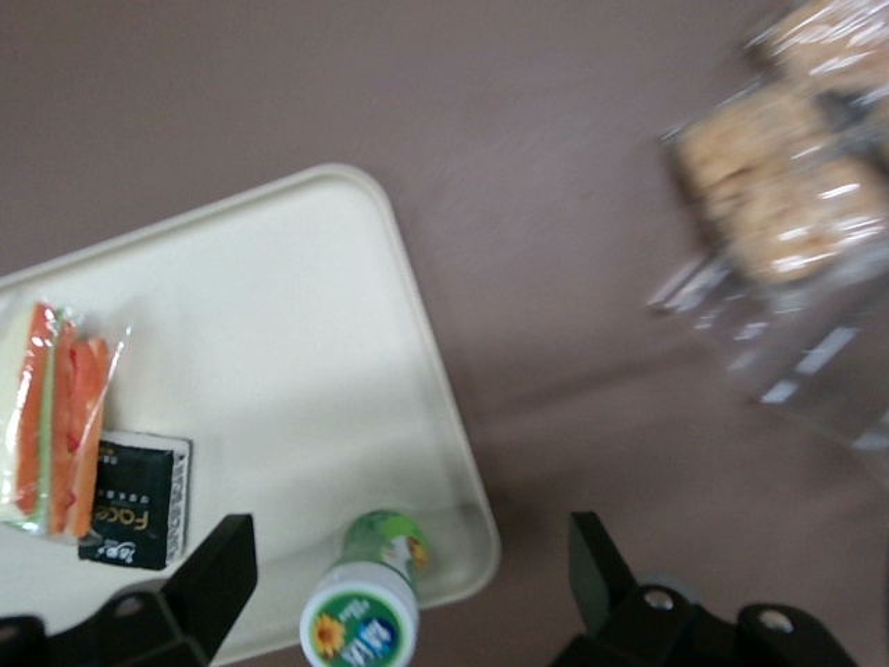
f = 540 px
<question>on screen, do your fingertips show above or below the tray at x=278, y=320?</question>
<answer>below</answer>
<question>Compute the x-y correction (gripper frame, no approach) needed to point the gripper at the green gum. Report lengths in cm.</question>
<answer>3.0 to the left, 8.4 down</answer>
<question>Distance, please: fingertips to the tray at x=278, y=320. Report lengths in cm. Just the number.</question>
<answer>20.1</answer>
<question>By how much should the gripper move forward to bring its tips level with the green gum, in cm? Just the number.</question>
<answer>7.7</answer>
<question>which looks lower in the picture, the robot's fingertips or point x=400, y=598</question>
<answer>point x=400, y=598</answer>
